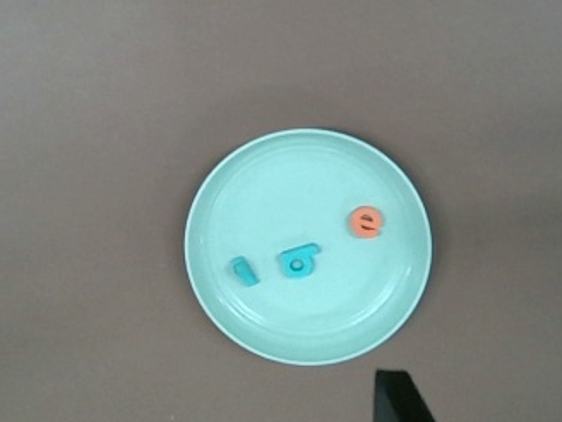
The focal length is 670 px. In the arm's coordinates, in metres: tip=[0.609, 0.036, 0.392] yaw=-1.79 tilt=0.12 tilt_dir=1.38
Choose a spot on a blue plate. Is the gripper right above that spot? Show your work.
Blue plate: pixel (304, 290)
Spot straight below the gripper: (269, 159)
Gap right in the image ≈ 0.028 m
Gap up in the image ≈ -0.113 m
Image right, in the arm's axes = (cos(yaw), sin(yaw)) = (cos(-1.79), sin(-1.79)) = (-0.217, -0.976)
Image up, in the arm's axes = (-sin(yaw), cos(yaw)) = (0.976, -0.217)
Move = gap right × image right + gap up × image up = 0.028 × (-0.217, -0.976) + (-0.113) × (0.976, -0.217) = (-0.116, -0.003) m
New position = tip + move = (0.609, 0.036) + (-0.116, -0.003) = (0.493, 0.033) m
Distance to move = √((-0.116)² + (-0.003)²) = 0.116 m
Lined up (within 0.02 m)? 0.116 ≥ 0.02, so no
